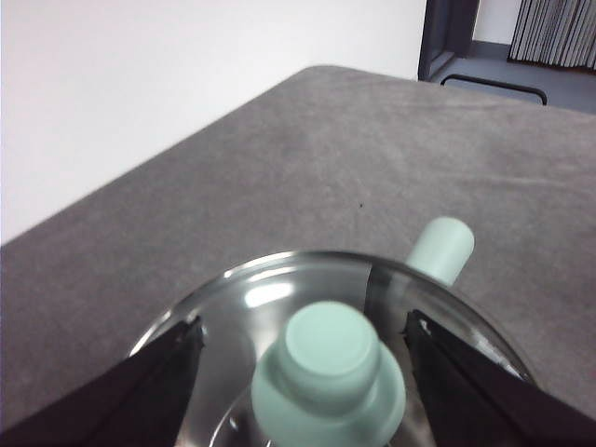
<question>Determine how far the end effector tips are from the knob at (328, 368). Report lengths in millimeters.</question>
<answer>approximately 13 mm</answer>
